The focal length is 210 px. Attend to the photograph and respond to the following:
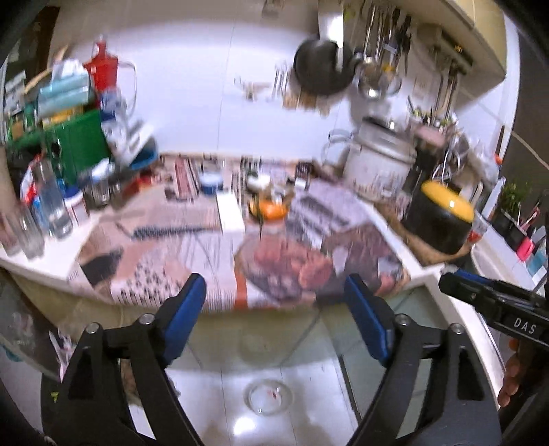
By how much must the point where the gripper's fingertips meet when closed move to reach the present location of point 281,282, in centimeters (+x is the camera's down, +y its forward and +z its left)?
(7.4, 23.5, -1.0)

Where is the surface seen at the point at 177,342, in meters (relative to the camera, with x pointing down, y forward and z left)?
(0.054, 0.076, 0.044)

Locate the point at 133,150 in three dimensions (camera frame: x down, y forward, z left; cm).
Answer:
(-20.3, 48.6, 40.8)

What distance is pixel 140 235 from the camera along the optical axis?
38.3cm

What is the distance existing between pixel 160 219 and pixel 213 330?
29.1 cm

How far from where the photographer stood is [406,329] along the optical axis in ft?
0.220

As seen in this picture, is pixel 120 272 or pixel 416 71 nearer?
pixel 120 272

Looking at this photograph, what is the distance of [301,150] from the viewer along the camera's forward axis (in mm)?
781

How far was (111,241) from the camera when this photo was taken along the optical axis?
348 mm

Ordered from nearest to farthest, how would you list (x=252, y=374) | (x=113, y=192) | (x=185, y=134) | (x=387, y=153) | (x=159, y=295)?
(x=159, y=295)
(x=113, y=192)
(x=387, y=153)
(x=185, y=134)
(x=252, y=374)

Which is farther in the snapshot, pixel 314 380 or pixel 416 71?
pixel 314 380

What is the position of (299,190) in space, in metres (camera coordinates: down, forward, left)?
(-0.097, 0.667, -0.077)

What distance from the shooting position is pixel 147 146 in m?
0.642

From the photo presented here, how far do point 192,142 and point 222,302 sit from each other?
23.18 inches

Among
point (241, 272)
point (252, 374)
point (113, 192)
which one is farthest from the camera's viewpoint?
point (252, 374)

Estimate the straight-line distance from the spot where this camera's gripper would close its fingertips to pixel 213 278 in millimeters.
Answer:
248

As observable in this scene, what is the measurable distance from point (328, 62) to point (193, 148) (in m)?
0.551

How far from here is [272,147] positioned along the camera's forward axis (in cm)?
75.3

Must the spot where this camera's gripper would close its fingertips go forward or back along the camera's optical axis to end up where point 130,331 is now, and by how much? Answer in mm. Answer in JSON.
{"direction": "back", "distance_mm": 67}

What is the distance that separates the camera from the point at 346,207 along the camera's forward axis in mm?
633

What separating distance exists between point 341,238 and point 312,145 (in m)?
0.433

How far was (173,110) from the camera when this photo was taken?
0.594 metres

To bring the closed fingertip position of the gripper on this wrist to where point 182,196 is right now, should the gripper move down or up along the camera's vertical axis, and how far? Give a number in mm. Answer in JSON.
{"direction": "up", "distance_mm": 102}

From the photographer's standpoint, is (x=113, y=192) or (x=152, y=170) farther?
(x=152, y=170)

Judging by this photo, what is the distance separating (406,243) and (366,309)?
1.796 ft

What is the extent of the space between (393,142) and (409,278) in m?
0.410

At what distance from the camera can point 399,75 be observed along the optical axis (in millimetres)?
552
